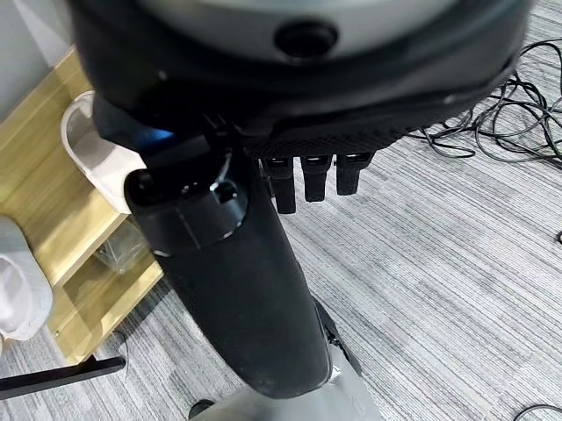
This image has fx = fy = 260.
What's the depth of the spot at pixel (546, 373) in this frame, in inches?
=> The camera sees the spot at pixel (546, 373) at a depth of 16.6in.
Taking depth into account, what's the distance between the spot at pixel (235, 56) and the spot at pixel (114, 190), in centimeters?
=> The spot at pixel (235, 56) and the spot at pixel (114, 190) are 37.0cm apart.
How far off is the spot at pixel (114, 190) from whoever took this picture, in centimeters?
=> The spot at pixel (114, 190) appears at a camera distance of 34.7cm.
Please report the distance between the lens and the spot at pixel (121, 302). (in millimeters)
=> The spot at pixel (121, 302) is at a depth of 533mm.
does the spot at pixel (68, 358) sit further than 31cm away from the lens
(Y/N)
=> Y
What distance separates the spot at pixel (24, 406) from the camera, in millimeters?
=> The spot at pixel (24, 406) lies at roughly 621mm from the camera.
